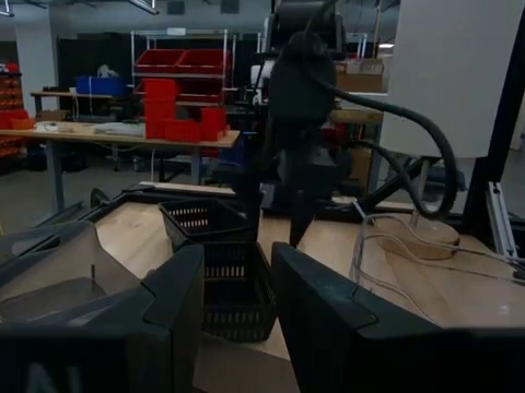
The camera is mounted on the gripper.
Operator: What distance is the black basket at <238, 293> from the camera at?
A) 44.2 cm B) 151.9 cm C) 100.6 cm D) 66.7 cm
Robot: A
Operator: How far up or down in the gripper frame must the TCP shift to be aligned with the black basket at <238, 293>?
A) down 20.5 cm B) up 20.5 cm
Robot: A
